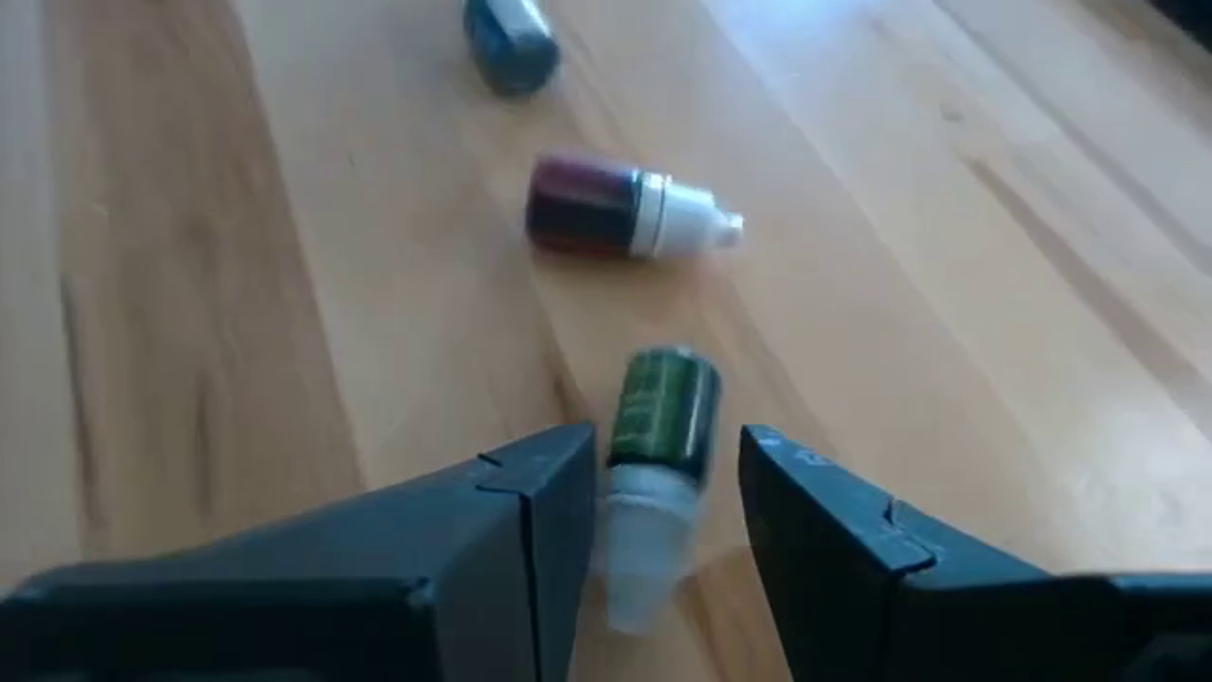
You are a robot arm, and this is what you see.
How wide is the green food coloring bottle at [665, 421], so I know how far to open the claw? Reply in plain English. The breadth of the green food coloring bottle at [665, 421] is about 1.6 centimetres.
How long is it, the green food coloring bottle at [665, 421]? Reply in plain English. Tip to tip, the green food coloring bottle at [665, 421] measures about 5.0 centimetres.
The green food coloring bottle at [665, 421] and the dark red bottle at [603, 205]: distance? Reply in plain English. The vector from the green food coloring bottle at [665, 421] to the dark red bottle at [603, 205] has a length of 5.1 centimetres.
